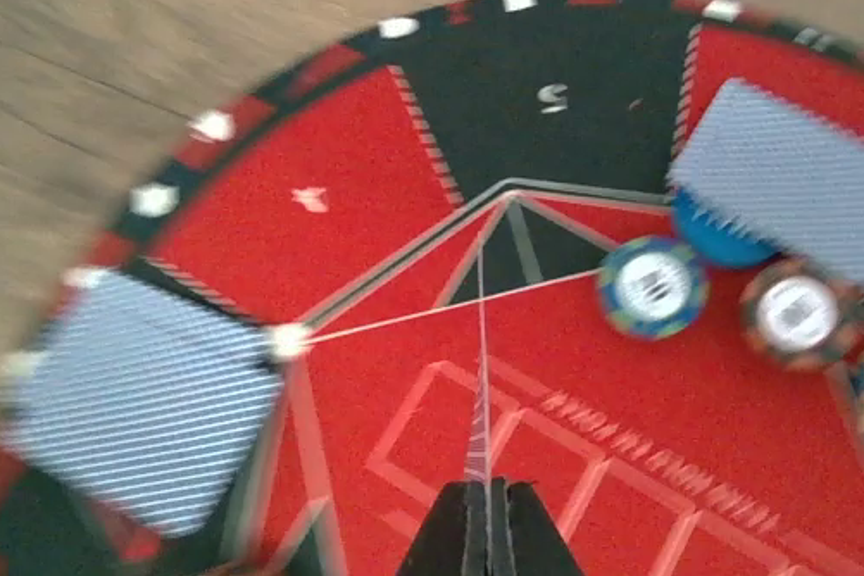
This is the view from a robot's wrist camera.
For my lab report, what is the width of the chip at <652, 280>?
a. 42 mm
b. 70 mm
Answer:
a.
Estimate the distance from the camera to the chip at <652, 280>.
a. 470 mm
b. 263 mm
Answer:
b.
